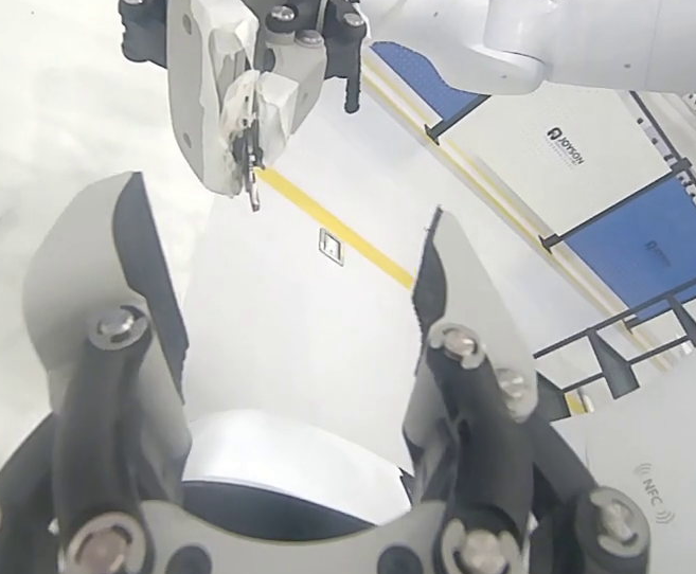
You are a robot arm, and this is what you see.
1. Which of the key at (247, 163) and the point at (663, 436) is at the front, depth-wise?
key at (247, 163)
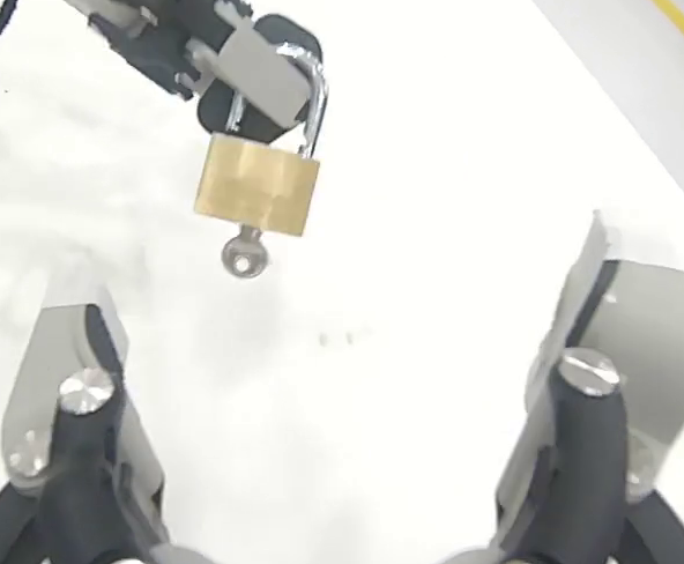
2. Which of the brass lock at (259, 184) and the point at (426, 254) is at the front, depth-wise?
brass lock at (259, 184)
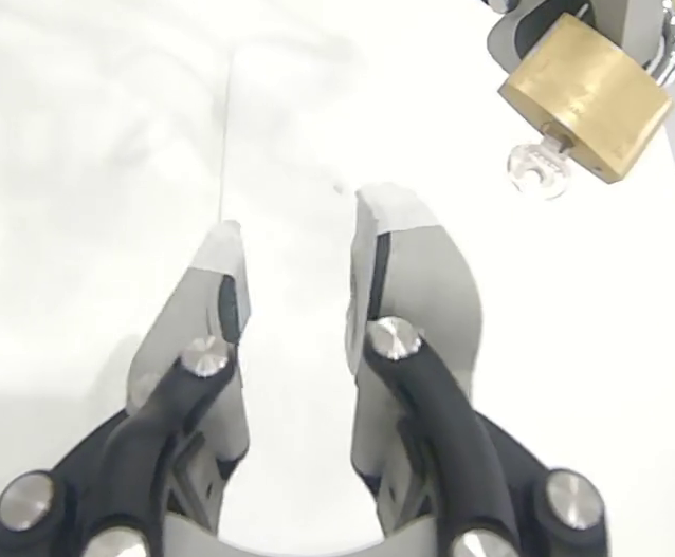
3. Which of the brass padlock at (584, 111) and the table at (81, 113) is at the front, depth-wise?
brass padlock
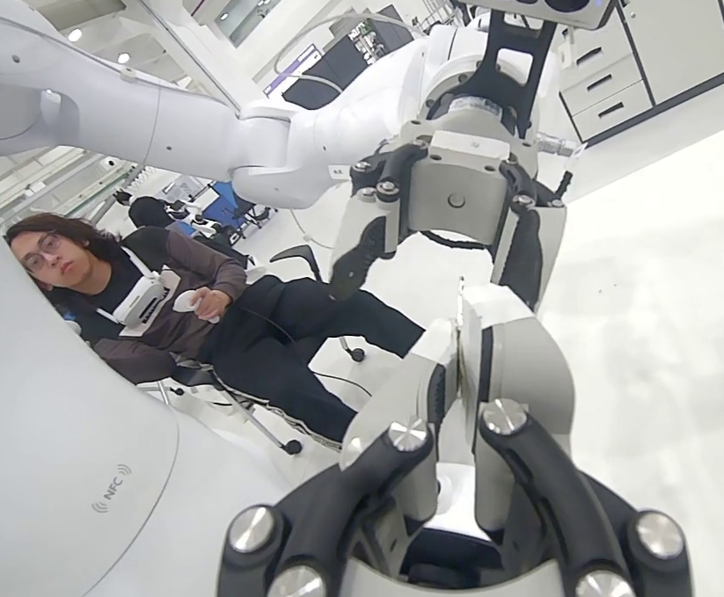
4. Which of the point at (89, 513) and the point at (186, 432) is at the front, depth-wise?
point at (89, 513)
